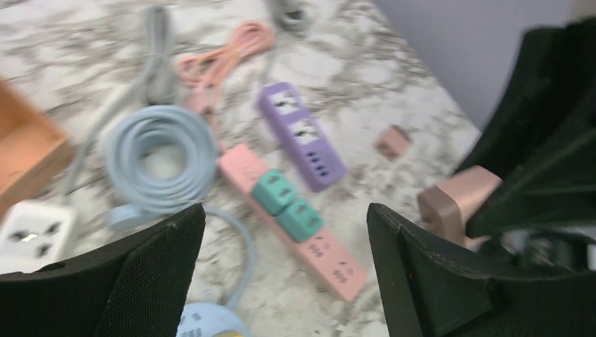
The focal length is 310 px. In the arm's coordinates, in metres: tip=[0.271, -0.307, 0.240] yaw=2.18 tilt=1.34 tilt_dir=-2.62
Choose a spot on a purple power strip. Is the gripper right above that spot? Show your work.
Purple power strip: at (311, 151)
Where the gripper would land: (216, 270)
Error right in the image ≈ 0.103 m
Error up in the image ≈ 0.154 m
Image right, in the arm's axes = (cos(yaw), sin(yaw)) = (cos(2.18), sin(2.18)) = (-0.572, 0.820)
Image up, in the arm's axes = (-sin(yaw), cos(yaw)) = (-0.820, -0.572)
Move = error right × image right + error up × image up = 0.103 × (-0.572, 0.820) + 0.154 × (-0.820, -0.572) = (-0.185, -0.004) m
Goal = tip + move = (0.271, -0.307) + (-0.185, -0.004) = (0.086, -0.311) m
Length of the move = √((-0.185)² + (-0.004)²) = 0.185 m
Lined up (within 0.02 m)? 0.185 ≥ 0.02, so no
